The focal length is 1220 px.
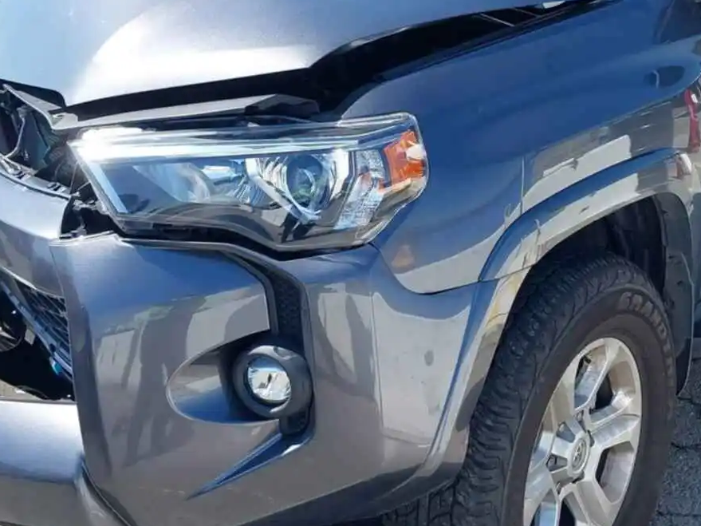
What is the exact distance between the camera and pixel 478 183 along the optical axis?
2.23 metres

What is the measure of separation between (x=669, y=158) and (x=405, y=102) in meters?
0.85

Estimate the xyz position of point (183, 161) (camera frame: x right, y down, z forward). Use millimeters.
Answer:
(-287, -175, 2113)

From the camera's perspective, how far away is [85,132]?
7.48 ft

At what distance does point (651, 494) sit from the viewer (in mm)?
2930

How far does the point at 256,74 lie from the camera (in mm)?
2158

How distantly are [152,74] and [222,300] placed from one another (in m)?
0.45

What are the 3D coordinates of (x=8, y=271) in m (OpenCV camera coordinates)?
(-0.65, 0.01, 2.38)

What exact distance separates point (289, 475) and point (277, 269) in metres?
0.36

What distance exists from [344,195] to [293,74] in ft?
0.82

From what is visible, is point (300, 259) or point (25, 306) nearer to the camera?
point (300, 259)

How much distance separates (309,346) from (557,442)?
2.51 feet

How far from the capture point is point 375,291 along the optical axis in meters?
2.10

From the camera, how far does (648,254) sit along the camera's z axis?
2940 millimetres

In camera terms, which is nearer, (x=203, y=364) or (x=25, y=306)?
(x=203, y=364)

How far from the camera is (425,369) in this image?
7.20 ft

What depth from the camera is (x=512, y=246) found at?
7.48 feet

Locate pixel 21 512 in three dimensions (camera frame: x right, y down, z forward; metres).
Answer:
(-0.58, 0.44, 2.26)

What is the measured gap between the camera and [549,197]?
7.82ft

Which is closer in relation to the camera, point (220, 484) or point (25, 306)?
point (220, 484)

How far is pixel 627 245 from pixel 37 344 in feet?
4.52
